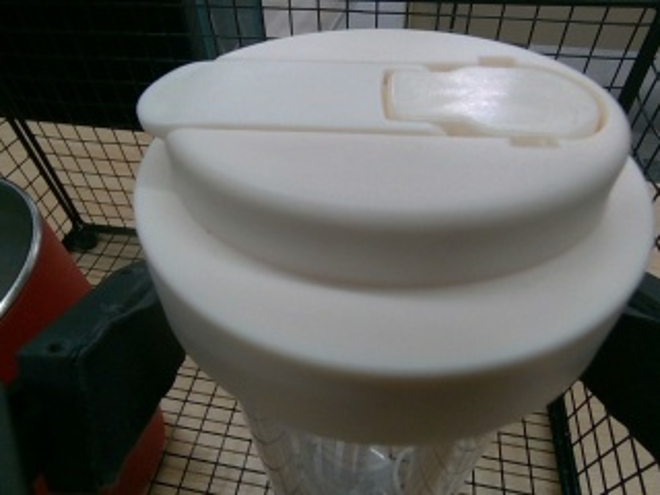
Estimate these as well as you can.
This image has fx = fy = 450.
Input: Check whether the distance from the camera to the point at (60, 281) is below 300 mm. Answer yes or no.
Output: yes
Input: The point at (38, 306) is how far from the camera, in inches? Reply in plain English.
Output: Seen from the camera, the point at (38, 306) lies at a depth of 4.3 in.
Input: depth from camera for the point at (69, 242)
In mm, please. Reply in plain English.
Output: Looking through the camera, the point at (69, 242) is about 311 mm away.
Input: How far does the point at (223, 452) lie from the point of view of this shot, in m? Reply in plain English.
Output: The depth of the point at (223, 452) is 0.216 m.
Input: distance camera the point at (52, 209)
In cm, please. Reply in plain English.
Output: Relative to the camera, the point at (52, 209) sits at a depth of 35.6 cm.
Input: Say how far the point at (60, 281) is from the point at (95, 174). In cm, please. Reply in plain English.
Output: The direct distance between the point at (60, 281) and the point at (95, 174) works out to 29.0 cm.
